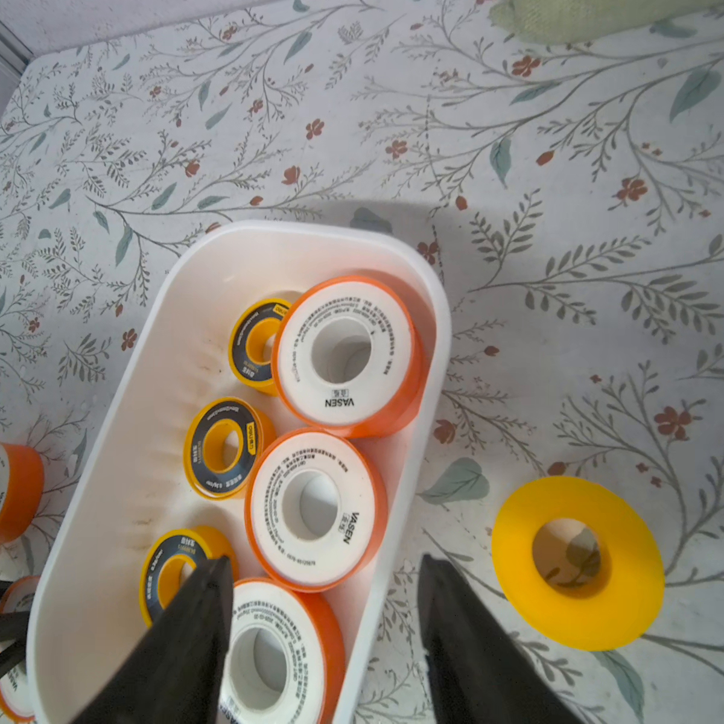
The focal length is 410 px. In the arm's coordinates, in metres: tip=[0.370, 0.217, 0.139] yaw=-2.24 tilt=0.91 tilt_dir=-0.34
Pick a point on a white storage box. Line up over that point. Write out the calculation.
White storage box: pixel (124, 452)
Going straight down, the gripper lands at: (397, 564)
Offset right in the image ≈ -0.156 m
Offset up in the image ≈ 0.049 m
Image right, in the arm's axes = (cos(yaw), sin(yaw)) = (cos(-2.24), sin(-2.24)) = (-0.620, -0.784)
Image up, in the arm's axes = (-sin(yaw), cos(yaw)) = (0.784, -0.620)
Move = offset right × image right + offset up × image up = -0.156 × (-0.620, -0.784) + 0.049 × (0.784, -0.620) = (0.135, 0.092) m
Target = tip + move = (0.370, 0.217) + (0.135, 0.092) = (0.505, 0.309) m
Distance to move = √(0.135² + 0.092²) = 0.163 m
Lined up before moving (within 0.02 m)? 0.163 ≥ 0.02, so no
